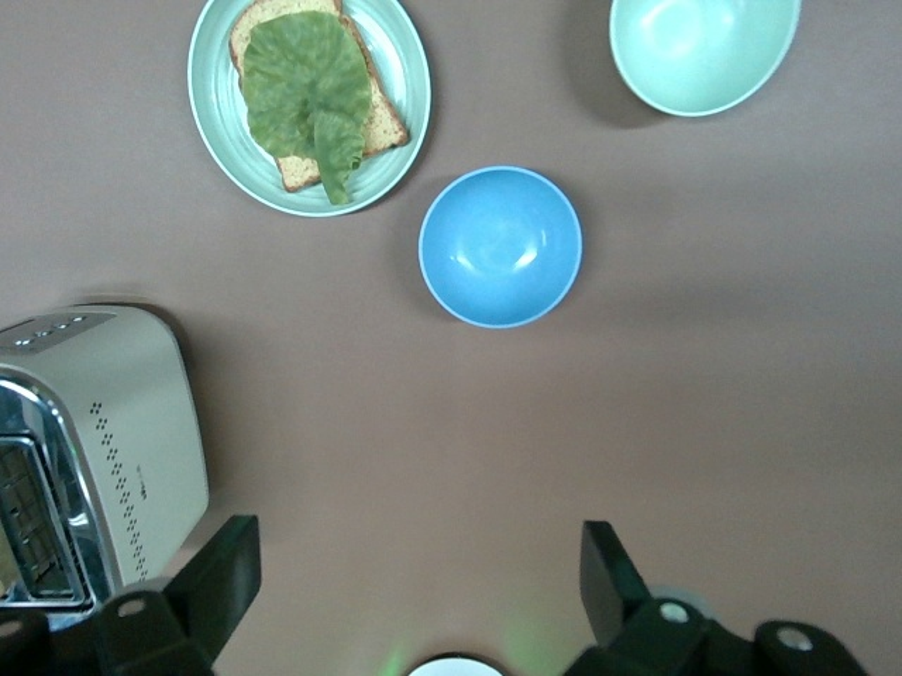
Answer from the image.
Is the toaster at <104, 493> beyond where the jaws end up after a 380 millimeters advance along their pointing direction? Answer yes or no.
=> No.
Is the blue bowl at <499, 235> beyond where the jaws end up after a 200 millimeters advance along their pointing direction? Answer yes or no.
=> Yes.
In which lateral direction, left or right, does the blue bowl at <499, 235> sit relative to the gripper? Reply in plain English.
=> Relative to the end effector, the blue bowl at <499, 235> falls on the right.
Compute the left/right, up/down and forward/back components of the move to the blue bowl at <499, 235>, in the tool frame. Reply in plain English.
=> The hand-frame displacement from the fingertips to the blue bowl at <499, 235> is 49 millimeters to the right, 130 millimeters up and 338 millimeters forward.
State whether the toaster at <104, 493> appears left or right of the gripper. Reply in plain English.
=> Compared with the jaws, the toaster at <104, 493> is off to the left.
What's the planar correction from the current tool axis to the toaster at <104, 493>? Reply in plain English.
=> To center the toaster at <104, 493> on the tool axis, the gripper moves 257 millimeters to the left and 73 millimeters down.
